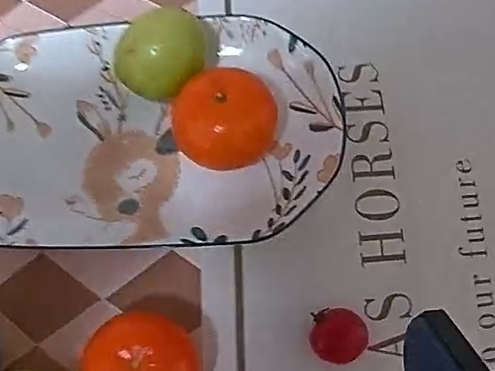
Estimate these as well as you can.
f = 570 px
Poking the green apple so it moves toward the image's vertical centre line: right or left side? left
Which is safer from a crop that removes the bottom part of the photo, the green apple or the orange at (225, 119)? the green apple
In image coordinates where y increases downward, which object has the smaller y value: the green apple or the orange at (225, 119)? the green apple
